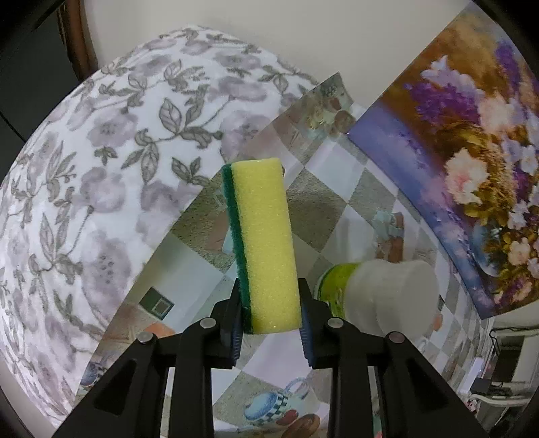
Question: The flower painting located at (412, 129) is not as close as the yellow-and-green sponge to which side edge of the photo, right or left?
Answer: Left.

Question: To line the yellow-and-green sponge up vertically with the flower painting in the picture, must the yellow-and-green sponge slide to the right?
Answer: Yes.

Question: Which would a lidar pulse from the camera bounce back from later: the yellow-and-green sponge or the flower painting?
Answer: The flower painting.

